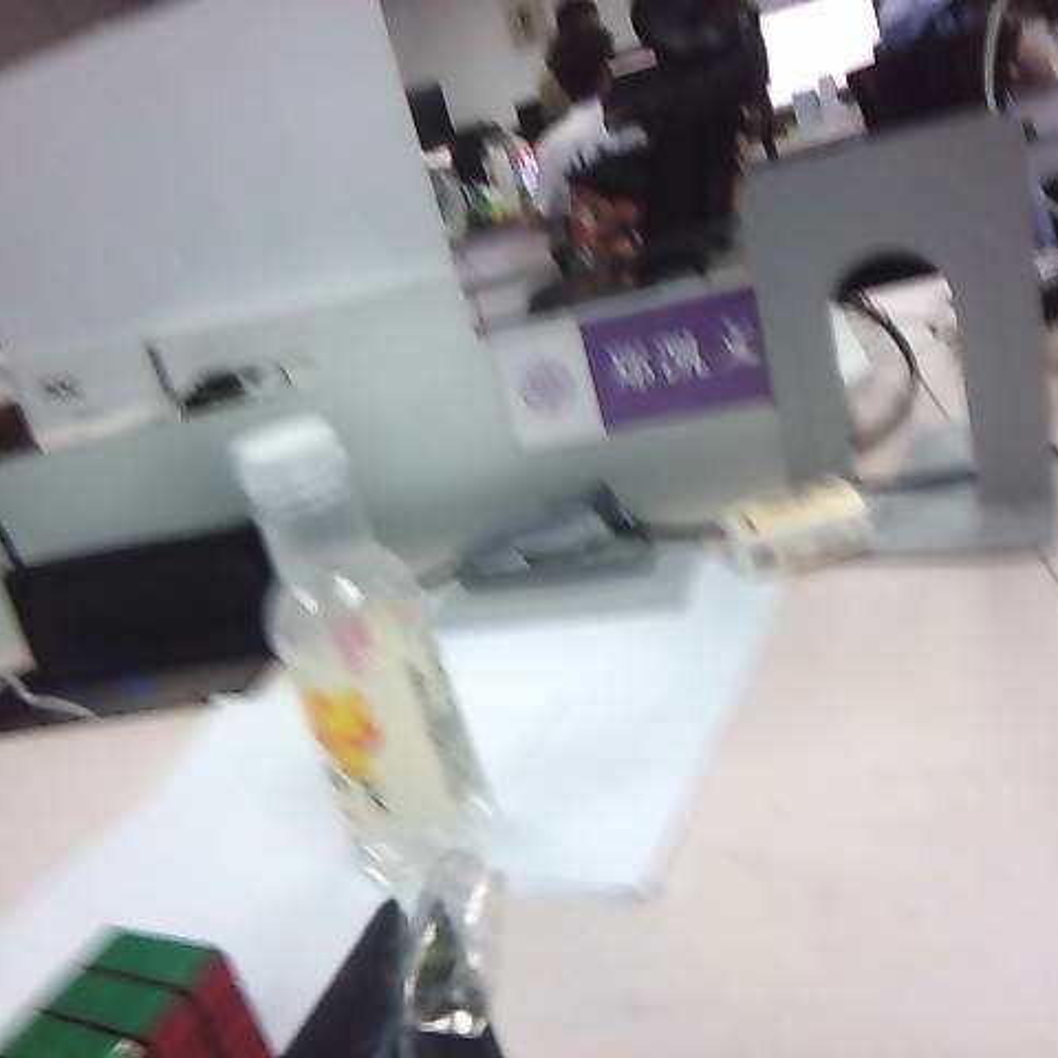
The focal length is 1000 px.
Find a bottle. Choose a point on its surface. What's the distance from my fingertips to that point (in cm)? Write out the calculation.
Where the fingertips would meet: at (410, 916), depth ≈ 9.6 cm
Bottle: at (347, 616), depth ≈ 39.1 cm
Ahead = object depth - fingertip depth = 39.1 - 9.6 = 29.5 cm
Right of the fingertips ≈ -5.2 cm
Down from the fingertips ≈ -0.2 cm
Total distance = √(ahead² + right² + down²) = √(29.5² + (-5.2)² + (-0.2)²) = 30.0 cm
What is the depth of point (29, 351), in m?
1.016
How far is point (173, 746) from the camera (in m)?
0.616
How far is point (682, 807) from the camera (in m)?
0.430
